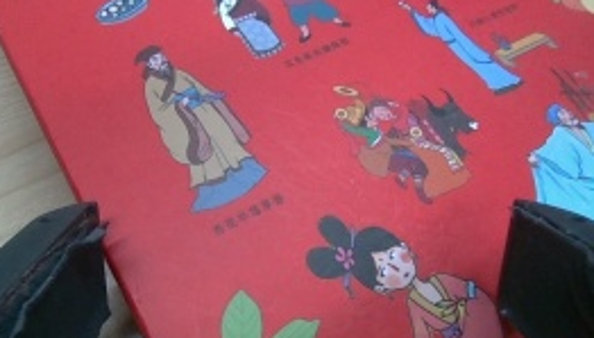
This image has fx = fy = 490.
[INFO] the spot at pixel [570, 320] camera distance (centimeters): 8
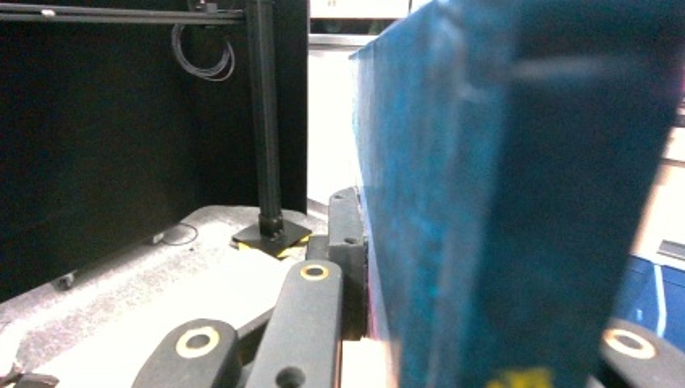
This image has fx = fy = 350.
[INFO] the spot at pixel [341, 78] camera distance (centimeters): 164
